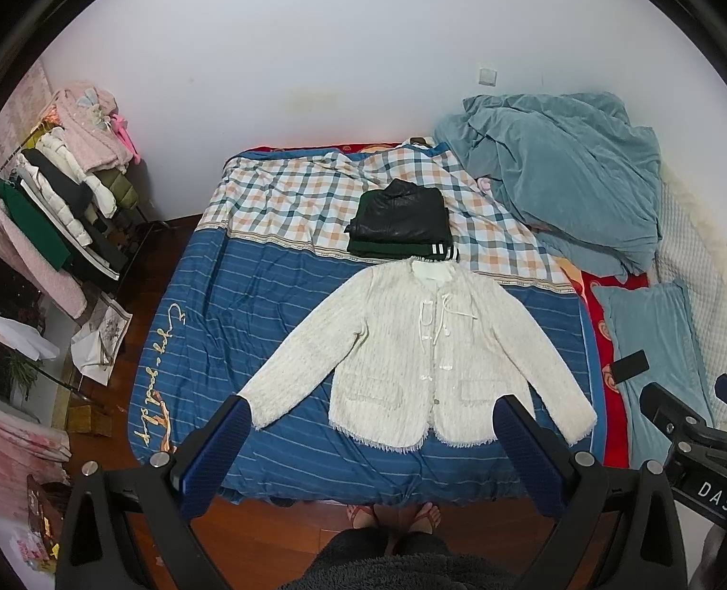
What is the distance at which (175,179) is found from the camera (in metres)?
1.443

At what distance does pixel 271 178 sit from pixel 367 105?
540 millimetres

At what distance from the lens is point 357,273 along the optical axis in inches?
32.91

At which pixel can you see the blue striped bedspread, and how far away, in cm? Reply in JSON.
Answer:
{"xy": [225, 321], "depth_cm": 79.4}

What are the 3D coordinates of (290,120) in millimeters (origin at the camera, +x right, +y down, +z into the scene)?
(-351, -841, 1193)

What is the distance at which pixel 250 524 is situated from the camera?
811 millimetres

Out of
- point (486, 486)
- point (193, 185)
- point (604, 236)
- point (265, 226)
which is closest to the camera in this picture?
point (486, 486)

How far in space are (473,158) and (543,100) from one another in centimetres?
41.7

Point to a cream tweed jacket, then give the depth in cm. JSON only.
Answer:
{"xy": [416, 349], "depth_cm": 70.6}

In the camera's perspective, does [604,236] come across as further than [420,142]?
No

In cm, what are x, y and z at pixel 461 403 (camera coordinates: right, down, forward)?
(22.6, 24.9, 61.4)

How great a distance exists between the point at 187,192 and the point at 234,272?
1.131 metres

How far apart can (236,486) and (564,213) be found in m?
1.220

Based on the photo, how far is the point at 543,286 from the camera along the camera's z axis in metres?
0.778

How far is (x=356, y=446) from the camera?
0.585m

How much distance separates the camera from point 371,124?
3.951ft

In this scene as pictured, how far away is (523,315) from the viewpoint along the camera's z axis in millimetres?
720

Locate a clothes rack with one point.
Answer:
(50,202)

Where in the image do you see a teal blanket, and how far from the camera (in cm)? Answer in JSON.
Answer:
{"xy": [559, 169], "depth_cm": 72.1}

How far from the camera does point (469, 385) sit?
639mm

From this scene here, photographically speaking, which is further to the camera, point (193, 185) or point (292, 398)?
point (193, 185)
